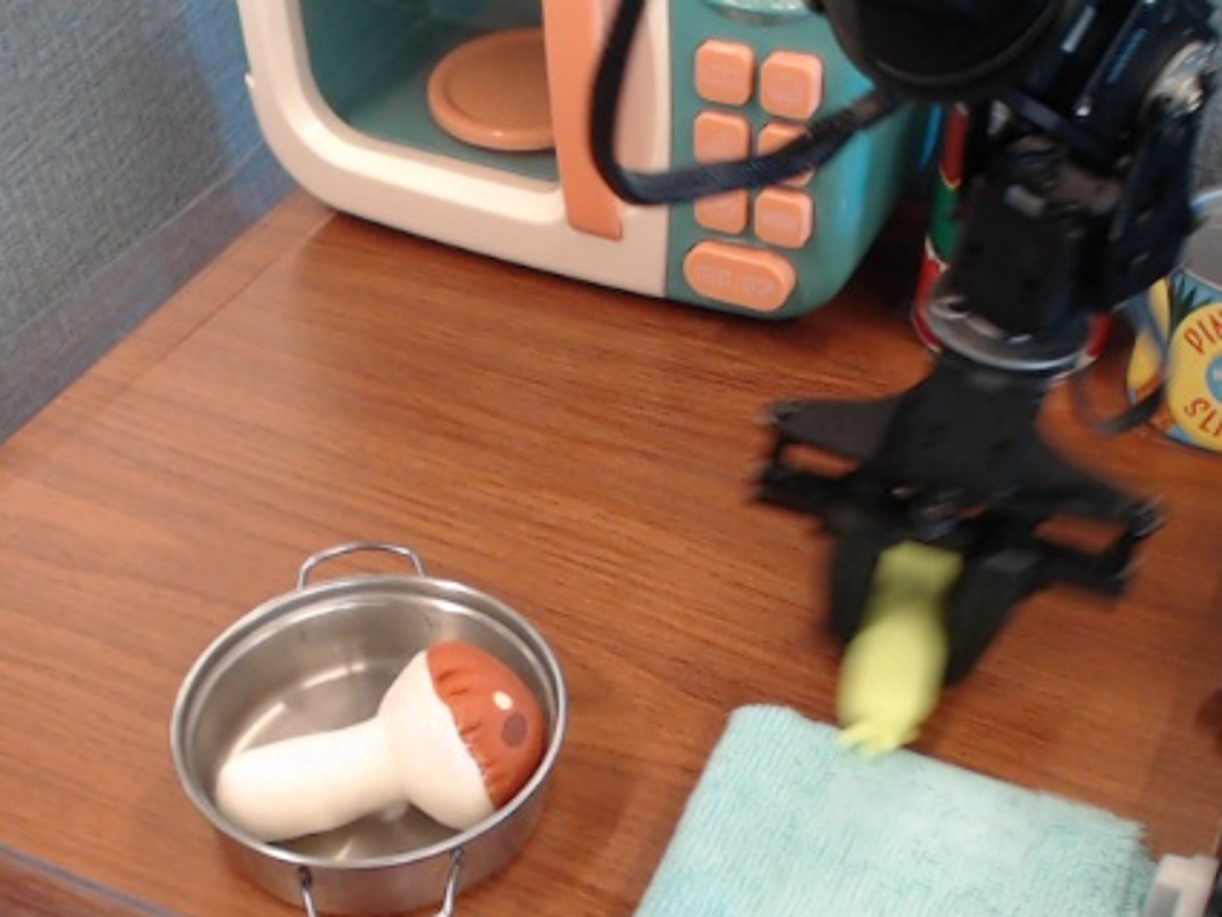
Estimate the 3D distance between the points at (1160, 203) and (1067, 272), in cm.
2.4
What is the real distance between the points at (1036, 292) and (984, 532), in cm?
7.9
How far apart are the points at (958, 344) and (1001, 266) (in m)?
0.020
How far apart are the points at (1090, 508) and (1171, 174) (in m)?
0.091
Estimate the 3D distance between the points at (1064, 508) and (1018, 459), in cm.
2.0
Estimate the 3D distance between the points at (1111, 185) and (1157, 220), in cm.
1.4
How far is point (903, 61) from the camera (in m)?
0.301
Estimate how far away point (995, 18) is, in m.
0.291
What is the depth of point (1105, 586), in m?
0.453
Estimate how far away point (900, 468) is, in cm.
43.9
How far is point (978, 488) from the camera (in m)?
0.436
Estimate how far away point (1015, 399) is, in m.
0.416
